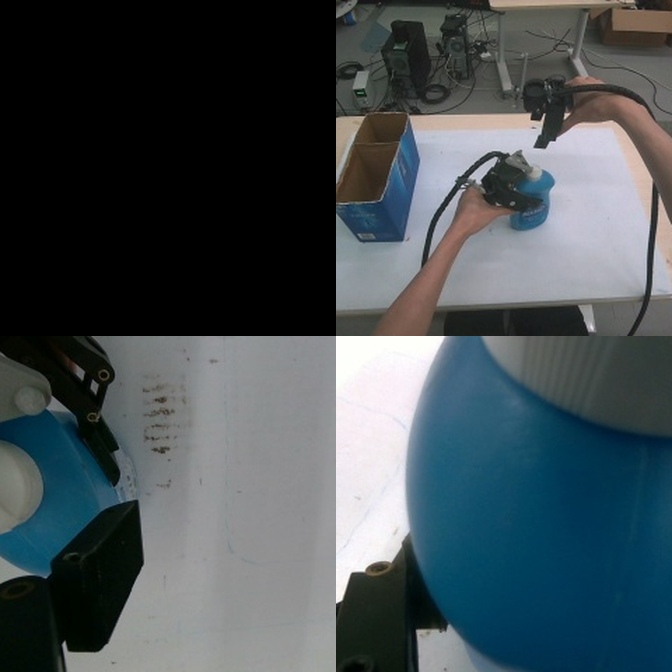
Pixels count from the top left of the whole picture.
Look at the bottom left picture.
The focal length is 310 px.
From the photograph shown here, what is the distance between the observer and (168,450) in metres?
0.29

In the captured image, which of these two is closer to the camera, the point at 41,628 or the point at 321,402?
the point at 41,628

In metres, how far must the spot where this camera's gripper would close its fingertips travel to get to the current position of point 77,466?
0.07

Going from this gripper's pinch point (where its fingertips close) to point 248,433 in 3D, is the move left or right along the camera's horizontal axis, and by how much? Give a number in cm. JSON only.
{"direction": "right", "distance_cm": 5.1}

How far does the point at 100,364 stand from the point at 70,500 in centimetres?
6.0

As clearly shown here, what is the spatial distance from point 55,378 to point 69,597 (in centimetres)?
10.5

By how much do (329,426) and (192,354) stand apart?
0.15 metres

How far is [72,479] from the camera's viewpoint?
134 mm

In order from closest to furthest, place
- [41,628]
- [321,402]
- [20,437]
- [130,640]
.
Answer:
[41,628] < [20,437] < [321,402] < [130,640]

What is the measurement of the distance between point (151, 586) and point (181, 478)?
0.11 metres

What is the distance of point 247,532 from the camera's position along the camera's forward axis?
301mm

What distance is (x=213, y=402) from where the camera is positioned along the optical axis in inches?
11.12

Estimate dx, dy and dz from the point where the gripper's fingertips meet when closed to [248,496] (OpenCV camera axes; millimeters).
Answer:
(53, -14, 186)

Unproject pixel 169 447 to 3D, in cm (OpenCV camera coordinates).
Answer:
(0.3, -5.3, 29.0)

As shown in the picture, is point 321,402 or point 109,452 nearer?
point 109,452

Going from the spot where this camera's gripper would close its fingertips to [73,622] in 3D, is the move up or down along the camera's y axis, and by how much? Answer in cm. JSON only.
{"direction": "down", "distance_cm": 2.0}

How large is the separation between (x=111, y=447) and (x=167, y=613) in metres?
0.20

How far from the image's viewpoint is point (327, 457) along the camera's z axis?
287 millimetres

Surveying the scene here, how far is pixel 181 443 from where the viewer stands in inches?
11.38

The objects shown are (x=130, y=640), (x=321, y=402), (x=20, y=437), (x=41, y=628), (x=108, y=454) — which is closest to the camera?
(x=41, y=628)

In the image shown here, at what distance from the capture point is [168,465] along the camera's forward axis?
0.29 metres

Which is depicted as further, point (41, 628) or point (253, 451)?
point (253, 451)

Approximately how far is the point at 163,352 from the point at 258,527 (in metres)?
0.19

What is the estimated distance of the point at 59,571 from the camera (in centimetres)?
6.9

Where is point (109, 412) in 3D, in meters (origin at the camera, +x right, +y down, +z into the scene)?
(-0.051, -0.083, 0.286)

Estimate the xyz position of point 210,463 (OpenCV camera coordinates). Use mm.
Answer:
(42, -38, 291)

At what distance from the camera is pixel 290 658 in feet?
1.05
